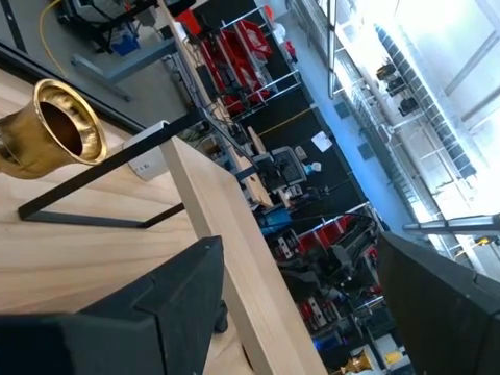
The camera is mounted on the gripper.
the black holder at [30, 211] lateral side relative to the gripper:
Left
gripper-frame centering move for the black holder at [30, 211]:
21.5 cm to the left, 5.8 cm down
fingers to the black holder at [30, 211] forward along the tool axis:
16.2 cm
